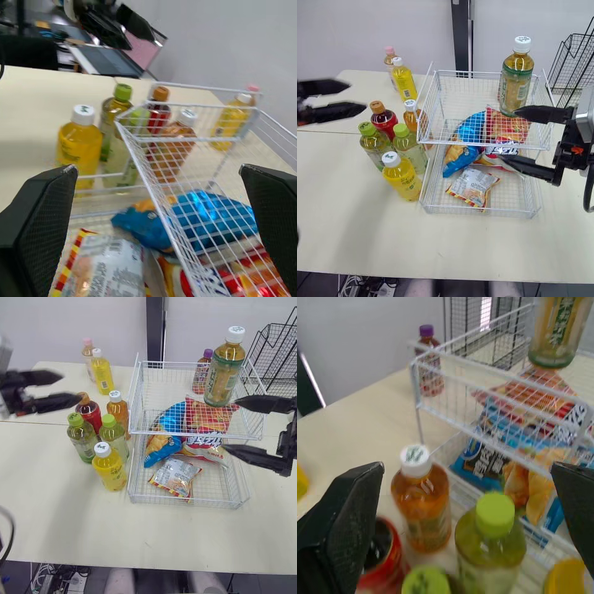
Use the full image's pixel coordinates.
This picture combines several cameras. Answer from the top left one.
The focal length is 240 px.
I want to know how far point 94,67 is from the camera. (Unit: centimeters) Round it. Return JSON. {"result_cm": 109}
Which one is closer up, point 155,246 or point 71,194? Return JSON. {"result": "point 71,194"}
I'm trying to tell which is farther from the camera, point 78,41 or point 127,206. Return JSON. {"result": "point 78,41"}
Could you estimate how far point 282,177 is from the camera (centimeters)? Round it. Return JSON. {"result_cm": 8}
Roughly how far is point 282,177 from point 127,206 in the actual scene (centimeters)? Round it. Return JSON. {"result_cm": 35}
